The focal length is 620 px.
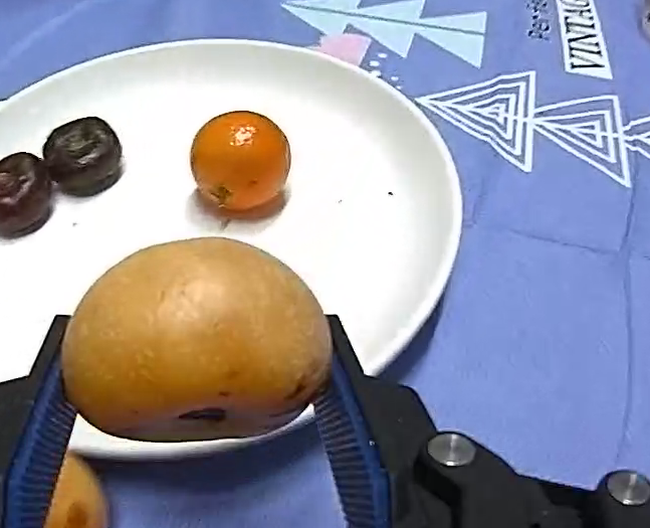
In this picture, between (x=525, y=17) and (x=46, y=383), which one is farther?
(x=525, y=17)

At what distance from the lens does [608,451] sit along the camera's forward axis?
0.712ft

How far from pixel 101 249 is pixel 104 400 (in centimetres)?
20.3

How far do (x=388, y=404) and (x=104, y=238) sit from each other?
0.734ft

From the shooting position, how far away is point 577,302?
26.7 cm

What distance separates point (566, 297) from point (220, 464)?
0.543ft

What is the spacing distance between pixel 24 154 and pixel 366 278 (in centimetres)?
18.0

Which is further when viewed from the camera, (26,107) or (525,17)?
(525,17)

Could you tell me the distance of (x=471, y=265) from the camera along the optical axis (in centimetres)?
28.2

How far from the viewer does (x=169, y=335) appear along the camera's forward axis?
0.285 ft

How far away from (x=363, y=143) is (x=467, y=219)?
0.067 m

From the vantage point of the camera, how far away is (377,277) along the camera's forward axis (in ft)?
0.868

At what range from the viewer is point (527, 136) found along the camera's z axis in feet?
1.142

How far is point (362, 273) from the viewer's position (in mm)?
269

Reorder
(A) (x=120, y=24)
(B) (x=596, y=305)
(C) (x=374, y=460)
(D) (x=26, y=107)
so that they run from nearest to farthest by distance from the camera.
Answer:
(C) (x=374, y=460) → (B) (x=596, y=305) → (D) (x=26, y=107) → (A) (x=120, y=24)

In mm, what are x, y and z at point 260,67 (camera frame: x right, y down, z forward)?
(-36, -114, 346)

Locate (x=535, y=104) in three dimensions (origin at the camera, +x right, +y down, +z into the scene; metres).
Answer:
(0.138, -0.096, 0.371)

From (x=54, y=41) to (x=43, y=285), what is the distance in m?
0.270

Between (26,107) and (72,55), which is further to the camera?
(72,55)

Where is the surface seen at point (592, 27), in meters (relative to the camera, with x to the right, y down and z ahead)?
(0.225, -0.178, 0.442)

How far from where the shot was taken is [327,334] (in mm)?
103

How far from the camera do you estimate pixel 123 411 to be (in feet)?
0.293

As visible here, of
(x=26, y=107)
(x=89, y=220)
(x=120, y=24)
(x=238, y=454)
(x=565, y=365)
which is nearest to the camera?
(x=238, y=454)
